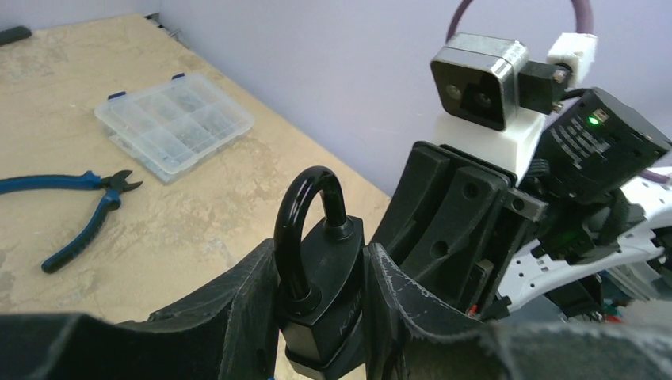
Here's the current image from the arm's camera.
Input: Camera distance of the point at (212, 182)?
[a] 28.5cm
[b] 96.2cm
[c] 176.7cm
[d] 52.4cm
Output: [d] 52.4cm
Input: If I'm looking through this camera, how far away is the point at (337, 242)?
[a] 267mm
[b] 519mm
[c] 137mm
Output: [c] 137mm
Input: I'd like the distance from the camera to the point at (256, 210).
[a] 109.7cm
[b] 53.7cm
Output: [b] 53.7cm
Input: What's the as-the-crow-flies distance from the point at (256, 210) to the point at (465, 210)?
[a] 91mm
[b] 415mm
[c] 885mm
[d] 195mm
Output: [b] 415mm
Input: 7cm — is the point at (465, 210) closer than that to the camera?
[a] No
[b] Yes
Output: [a] No
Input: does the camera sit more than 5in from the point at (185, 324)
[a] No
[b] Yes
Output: [a] No
